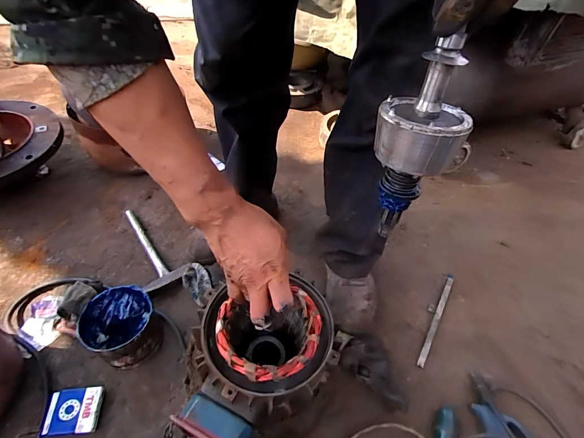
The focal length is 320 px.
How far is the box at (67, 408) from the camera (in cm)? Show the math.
Opposite edges: (39, 436), (103, 388)
Physical span ≈ 13.5 cm
Span in the image = √((103 − 39)² + (436 − 388)²) = 80 px
Depth = focal length × physical span / span in the image = 320 × 13.5 / 80 = 54.0 cm
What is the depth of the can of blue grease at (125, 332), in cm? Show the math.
Opposite edges: (76, 327), (163, 327)
Physical span ≈ 16.4 cm
Span in the image = 163 − 76 = 87 px
Depth = focal length × physical span / span in the image = 320 × 16.4 / 87 = 60.3 cm
